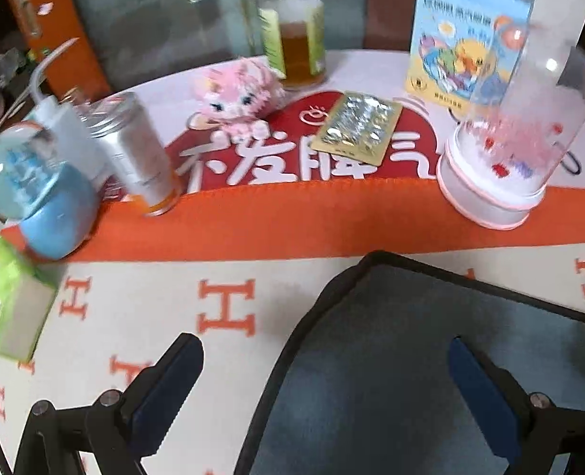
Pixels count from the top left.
Operator: Which lies at the greater depth: the duck box at (461, 51) or the grey towel at (400, 360)? Answer in a sentence.
Robot: The farther one is the duck box.
Operator: Which is farther out, the tube at (139, 155) or the pink block toy at (238, 90)? Tell me briefly.
Robot: Probably the pink block toy.
Operator: The blister pack at (357, 125) vs pixel (211, 464): is the first one farther from the camera? True or false?
Robot: True
